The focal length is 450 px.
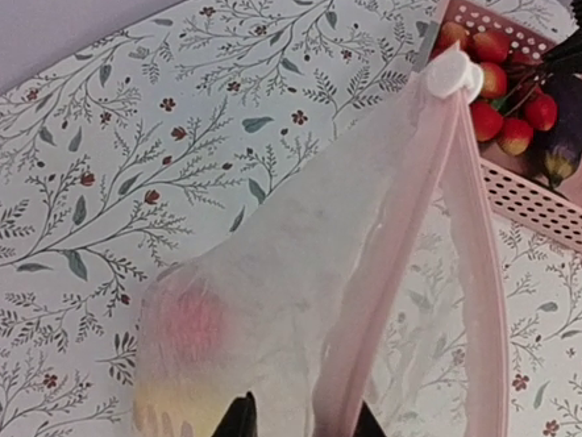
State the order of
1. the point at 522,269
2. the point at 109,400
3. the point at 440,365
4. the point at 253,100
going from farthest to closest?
the point at 253,100 → the point at 522,269 → the point at 440,365 → the point at 109,400

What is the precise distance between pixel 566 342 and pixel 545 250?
0.101 metres

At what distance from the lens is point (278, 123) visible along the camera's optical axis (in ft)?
1.504

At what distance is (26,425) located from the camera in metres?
0.338

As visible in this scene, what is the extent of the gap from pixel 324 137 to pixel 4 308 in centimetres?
36.8

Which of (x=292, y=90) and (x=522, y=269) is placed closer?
(x=522, y=269)

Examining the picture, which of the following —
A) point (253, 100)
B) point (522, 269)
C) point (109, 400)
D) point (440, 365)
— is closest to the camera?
point (109, 400)

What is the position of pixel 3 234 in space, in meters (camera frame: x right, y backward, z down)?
(-0.296, -0.398, 0.021)

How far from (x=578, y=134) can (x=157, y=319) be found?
1.504ft

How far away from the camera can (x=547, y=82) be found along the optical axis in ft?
1.374

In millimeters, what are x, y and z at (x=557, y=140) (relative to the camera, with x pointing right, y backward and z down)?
(276, -403, -77)

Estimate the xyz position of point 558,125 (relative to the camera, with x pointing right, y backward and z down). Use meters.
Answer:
(0.280, -0.405, -0.093)

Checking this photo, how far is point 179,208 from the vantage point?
41.9 centimetres

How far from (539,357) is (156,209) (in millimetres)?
403

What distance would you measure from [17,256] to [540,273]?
1.745 feet

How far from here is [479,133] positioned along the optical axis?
40.6 centimetres

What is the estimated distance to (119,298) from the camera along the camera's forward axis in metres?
0.387

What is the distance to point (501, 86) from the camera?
1.294ft

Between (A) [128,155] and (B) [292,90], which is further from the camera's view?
(B) [292,90]

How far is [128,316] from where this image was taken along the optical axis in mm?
382

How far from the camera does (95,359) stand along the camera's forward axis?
36.6 cm

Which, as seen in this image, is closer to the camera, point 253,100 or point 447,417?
point 447,417

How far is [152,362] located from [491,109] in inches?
15.49
